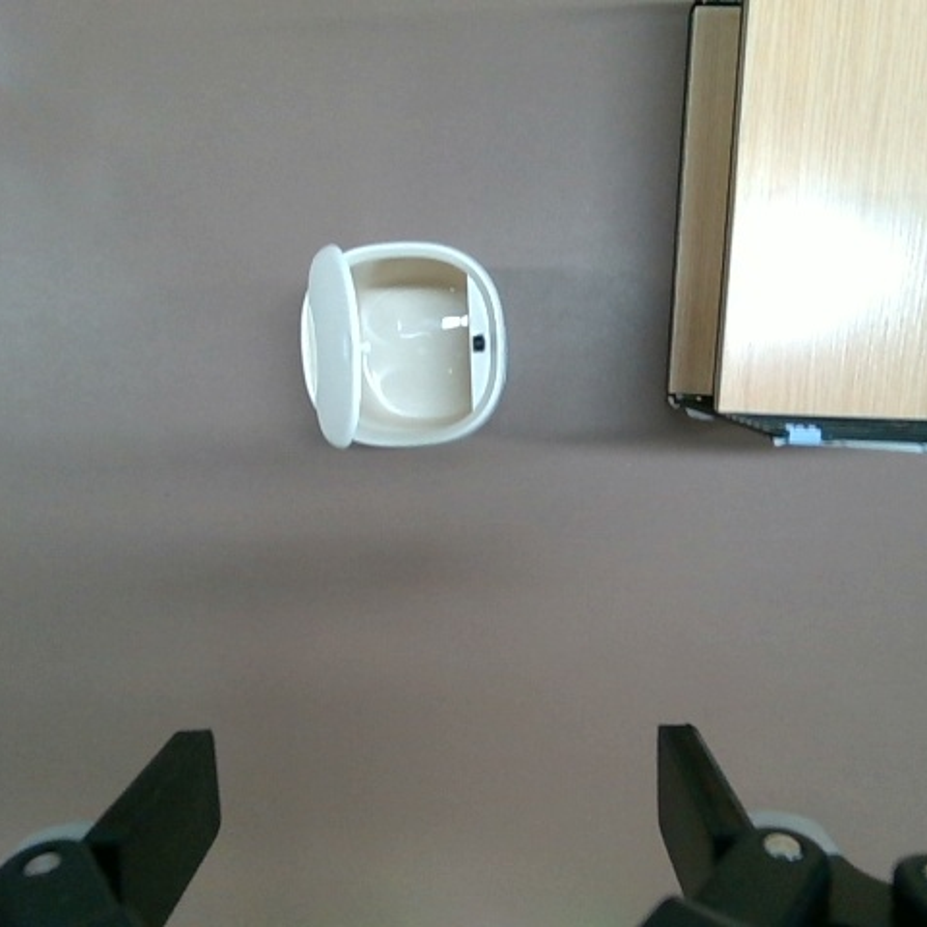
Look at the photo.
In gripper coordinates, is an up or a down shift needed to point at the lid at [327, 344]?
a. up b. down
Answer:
a
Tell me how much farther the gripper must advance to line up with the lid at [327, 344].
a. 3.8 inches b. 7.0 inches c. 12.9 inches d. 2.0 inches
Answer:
c
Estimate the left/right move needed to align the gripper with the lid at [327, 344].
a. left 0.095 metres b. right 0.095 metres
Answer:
a
